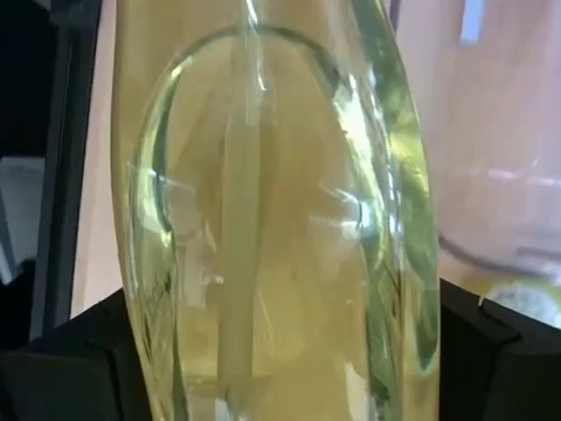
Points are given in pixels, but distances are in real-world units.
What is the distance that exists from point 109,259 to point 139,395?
0.139 m

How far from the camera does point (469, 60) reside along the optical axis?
20.6cm

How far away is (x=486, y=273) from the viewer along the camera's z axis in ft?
0.690

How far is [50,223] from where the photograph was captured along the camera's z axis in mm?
187

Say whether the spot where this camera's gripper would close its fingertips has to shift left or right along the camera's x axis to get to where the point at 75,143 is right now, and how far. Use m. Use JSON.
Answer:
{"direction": "left", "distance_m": 0.110}

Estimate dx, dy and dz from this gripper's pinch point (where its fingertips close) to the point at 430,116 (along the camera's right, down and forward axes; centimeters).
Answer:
(7.6, -6.8, 9.6)

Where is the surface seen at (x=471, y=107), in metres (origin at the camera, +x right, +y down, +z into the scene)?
(0.100, -0.055, 0.207)

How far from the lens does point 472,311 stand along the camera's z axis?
0.073 metres

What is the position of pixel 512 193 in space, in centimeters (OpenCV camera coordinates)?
(12.3, -0.9, 21.0)

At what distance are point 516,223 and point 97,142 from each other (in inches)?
8.91

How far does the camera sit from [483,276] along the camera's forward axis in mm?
210

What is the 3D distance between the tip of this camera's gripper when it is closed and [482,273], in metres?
0.146

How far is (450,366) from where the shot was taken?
7.5 centimetres

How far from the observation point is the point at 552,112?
210 mm

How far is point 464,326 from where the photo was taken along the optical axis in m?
0.070

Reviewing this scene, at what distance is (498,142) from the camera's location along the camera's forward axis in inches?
8.21

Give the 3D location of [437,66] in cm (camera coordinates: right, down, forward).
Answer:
(8.2, -7.6, 20.5)

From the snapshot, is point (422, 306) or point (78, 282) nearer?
point (422, 306)

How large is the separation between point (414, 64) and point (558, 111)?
3.17 inches

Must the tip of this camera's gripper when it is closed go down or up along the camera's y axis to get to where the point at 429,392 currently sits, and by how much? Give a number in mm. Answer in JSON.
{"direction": "down", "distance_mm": 19}

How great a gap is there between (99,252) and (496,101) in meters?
0.224

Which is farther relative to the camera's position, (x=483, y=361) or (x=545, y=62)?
(x=545, y=62)

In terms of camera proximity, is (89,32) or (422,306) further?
(89,32)

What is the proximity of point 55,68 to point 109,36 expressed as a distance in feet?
0.109

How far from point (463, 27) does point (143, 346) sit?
219 mm
